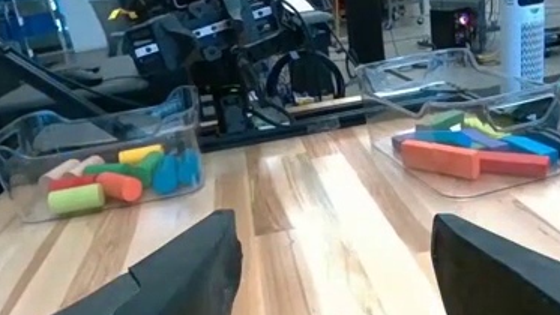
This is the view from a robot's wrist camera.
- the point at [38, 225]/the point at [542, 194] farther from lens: the point at [38, 225]
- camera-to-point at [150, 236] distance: 53.1 cm
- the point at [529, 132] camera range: 58.8 cm
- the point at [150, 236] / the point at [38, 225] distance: 16.8 cm
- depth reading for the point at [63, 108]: 74.9 cm
